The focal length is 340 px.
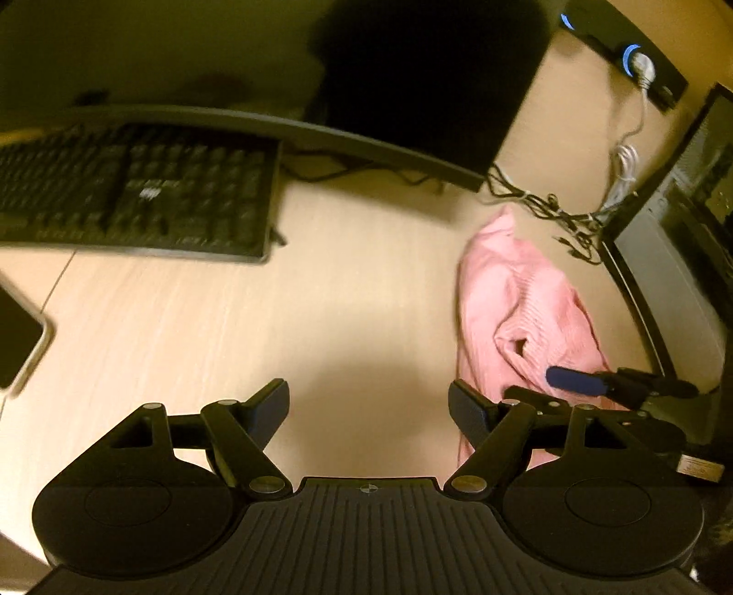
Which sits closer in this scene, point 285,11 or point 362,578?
point 362,578

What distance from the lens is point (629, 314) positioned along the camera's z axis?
0.459m

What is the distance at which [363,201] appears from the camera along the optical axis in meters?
0.389

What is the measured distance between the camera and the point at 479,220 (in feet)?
1.465

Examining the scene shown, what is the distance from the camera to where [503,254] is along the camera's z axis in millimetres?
360

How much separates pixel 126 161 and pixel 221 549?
33.3 cm

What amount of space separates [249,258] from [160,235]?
82 mm

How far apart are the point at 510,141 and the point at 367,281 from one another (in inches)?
13.98

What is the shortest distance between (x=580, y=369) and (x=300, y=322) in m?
0.280

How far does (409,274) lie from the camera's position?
1.107 feet

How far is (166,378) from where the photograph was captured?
0.204m

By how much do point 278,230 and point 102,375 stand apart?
208mm

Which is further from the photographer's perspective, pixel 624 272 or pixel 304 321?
pixel 624 272

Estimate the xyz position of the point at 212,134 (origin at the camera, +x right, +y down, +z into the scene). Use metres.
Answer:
(-0.152, -0.160, 0.279)

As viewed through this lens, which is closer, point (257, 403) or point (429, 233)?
point (257, 403)

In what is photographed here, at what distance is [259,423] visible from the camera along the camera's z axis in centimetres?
10.6

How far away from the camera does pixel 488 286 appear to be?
0.312 m

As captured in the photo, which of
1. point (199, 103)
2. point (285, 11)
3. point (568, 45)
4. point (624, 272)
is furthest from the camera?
point (624, 272)

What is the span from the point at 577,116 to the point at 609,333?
0.345 meters

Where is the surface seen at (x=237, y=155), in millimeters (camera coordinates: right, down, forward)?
(-122, -134, 282)

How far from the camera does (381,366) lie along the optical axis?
0.266 metres

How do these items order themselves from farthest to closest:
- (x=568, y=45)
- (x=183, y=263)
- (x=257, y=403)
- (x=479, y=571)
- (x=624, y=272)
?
(x=624, y=272) > (x=568, y=45) > (x=183, y=263) > (x=257, y=403) > (x=479, y=571)

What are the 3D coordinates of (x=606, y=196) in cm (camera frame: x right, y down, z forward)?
(46.4, -20.3, 53.2)
